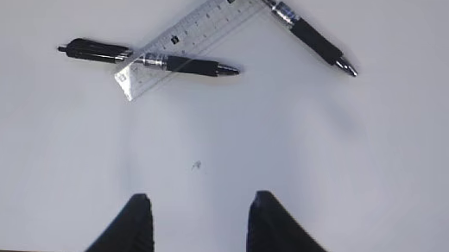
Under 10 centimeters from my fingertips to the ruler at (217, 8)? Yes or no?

No

